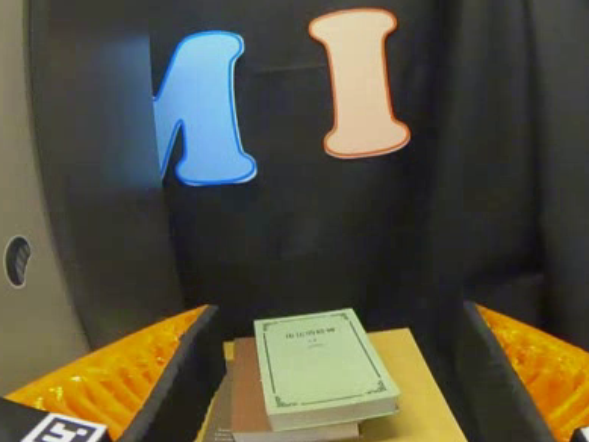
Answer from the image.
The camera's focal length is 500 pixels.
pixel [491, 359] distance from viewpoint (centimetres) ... 12.0
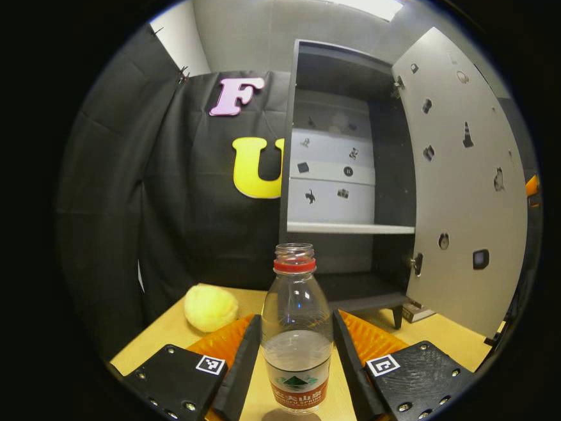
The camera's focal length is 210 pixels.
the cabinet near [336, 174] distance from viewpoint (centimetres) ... 70.5
